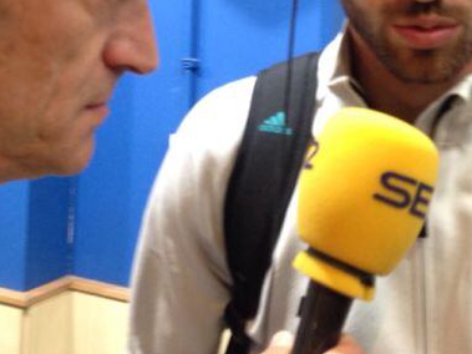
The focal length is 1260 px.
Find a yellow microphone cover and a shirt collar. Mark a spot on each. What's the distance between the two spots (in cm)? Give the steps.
Yellow microphone cover: at (364, 197), depth ~ 74.0 cm
Shirt collar: at (445, 105), depth ~ 92.2 cm
Offset in the image plane ~ 9.1 cm
Depth offset = 92.2 - 74.0 = 18.2 cm
Straight-line distance = sqrt(offset in the image plane**2 + depth offset**2) = sqrt(9.1**2 + 18.2**2) = 20.3 cm
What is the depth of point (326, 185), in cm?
75.3
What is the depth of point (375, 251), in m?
0.726
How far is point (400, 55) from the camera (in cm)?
93.5
